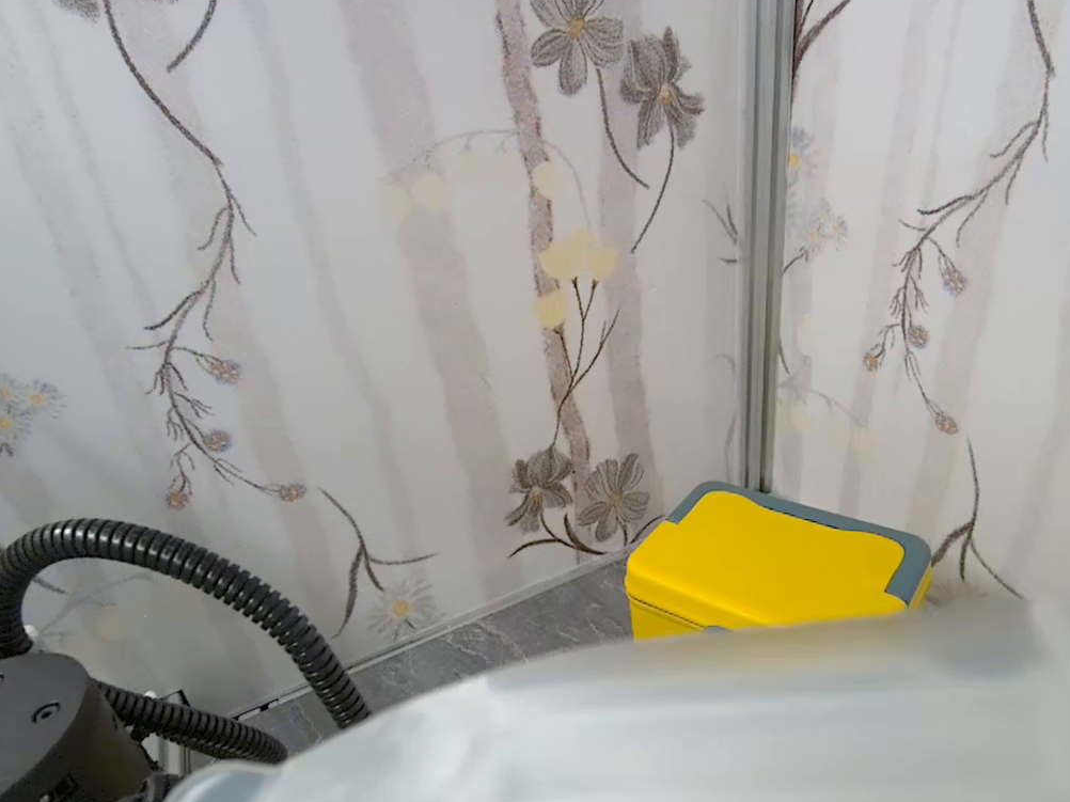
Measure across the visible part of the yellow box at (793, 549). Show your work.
Real size ≈ 23.0 cm
Edge pixels: (628, 565), (916, 538)
Size in the image = sqrt((916 - 628)^2 + (565 - 538)^2) = 289 px
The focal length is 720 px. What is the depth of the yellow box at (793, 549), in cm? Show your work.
Distance from the camera = focal length * real size / size in the image = 720 * 23.0 / 289 = 57.3 cm
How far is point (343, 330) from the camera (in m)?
0.68
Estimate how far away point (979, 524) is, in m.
0.68
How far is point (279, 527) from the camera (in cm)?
73.4
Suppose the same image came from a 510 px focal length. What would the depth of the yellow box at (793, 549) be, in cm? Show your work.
Distance from the camera = focal length * real size / size in the image = 510 * 23.0 / 289 = 40.6 cm
